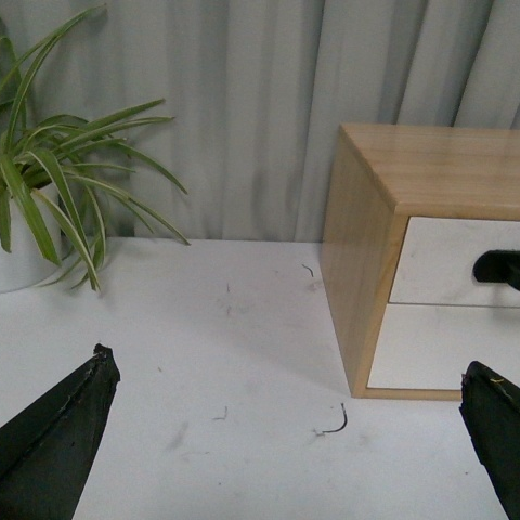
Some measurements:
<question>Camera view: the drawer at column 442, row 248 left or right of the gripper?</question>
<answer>right</answer>
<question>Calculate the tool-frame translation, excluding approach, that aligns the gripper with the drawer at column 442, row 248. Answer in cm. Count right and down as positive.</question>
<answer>(14.7, 8.7)</answer>
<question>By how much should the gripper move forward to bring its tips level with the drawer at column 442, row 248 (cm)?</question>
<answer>22.1</answer>
